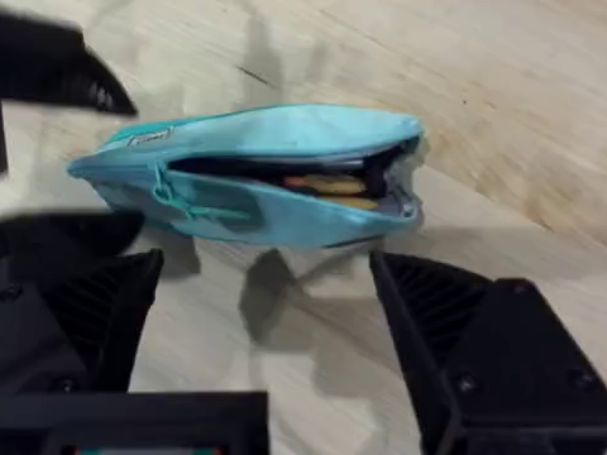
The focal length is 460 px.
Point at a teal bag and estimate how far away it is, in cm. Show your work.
Position in the image: (221, 207)
Endpoints: (245, 111), (245, 242)
Size in pixels = 242 − 111 = 131 px
Actual size ≈ 8.4 cm
Depth = focal length × actual size / size in pixels = 460 × 8.4 / 131 = 29.5 cm
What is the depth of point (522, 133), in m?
0.312
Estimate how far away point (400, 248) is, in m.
0.326
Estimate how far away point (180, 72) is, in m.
0.370
